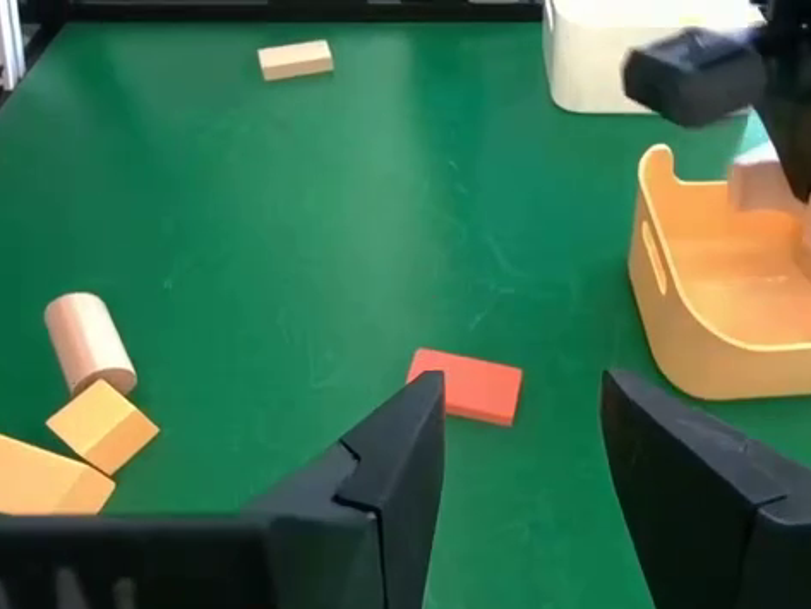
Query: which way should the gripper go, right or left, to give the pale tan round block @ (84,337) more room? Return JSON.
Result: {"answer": "right"}
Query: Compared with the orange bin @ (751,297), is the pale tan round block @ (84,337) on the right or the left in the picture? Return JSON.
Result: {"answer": "left"}
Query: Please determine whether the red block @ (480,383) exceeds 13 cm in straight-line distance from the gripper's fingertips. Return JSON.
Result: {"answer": true}
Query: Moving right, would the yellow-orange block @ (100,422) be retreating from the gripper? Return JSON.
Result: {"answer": false}
